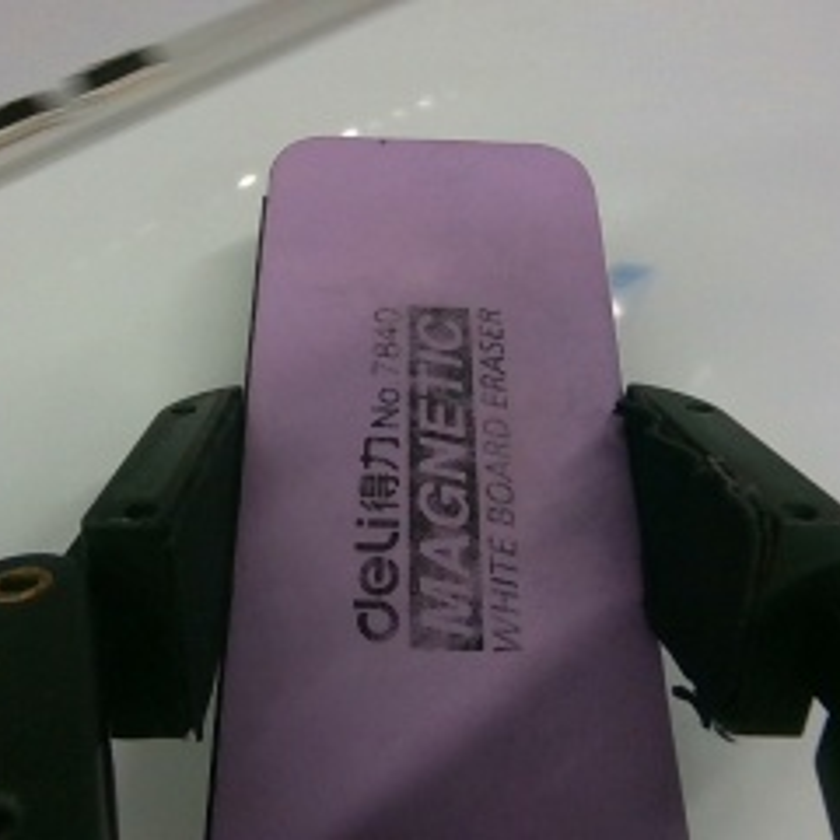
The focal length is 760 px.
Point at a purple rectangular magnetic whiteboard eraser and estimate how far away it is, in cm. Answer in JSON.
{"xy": [446, 712], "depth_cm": 7.7}
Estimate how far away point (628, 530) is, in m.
0.09
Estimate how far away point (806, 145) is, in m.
0.16
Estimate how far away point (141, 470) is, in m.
0.08
